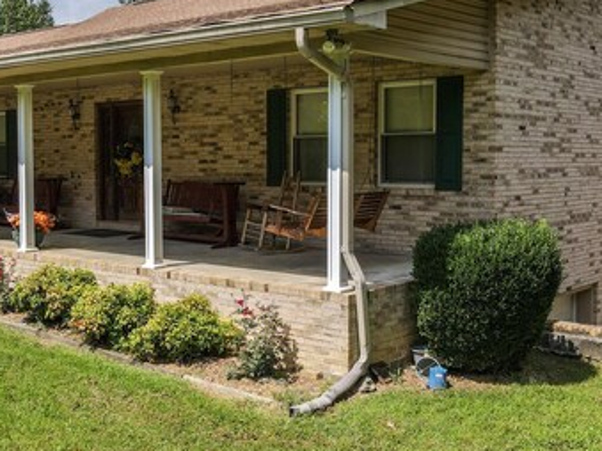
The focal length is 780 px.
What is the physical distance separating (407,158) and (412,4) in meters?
2.79

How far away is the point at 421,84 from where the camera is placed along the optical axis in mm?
9270

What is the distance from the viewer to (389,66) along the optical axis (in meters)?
9.46

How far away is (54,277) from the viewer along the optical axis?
8657mm

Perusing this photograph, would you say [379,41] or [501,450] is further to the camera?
[379,41]

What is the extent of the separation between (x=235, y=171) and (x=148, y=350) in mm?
4365

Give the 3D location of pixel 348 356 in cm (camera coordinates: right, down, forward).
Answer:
(41, 113, 687)

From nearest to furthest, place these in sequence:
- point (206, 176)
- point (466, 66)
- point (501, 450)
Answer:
point (501, 450)
point (466, 66)
point (206, 176)

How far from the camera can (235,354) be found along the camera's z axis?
759 cm

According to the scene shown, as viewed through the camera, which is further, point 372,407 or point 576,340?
point 576,340

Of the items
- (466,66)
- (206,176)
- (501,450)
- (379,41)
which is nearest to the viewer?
(501,450)

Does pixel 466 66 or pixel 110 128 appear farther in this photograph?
pixel 110 128

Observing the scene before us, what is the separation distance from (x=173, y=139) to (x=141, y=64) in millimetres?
3630

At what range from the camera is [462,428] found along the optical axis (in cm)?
592

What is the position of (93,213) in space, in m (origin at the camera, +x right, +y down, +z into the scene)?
(-3.61, -0.20, 13.36)

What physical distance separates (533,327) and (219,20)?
159 inches

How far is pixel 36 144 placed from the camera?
14280 mm

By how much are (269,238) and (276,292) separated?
308 cm

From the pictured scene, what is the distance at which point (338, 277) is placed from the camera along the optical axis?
276 inches

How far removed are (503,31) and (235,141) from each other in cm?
418

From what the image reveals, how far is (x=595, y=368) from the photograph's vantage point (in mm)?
8003

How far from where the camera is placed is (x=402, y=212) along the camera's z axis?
948 centimetres

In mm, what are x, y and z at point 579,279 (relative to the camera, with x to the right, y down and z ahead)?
(3570, 691, 10334)
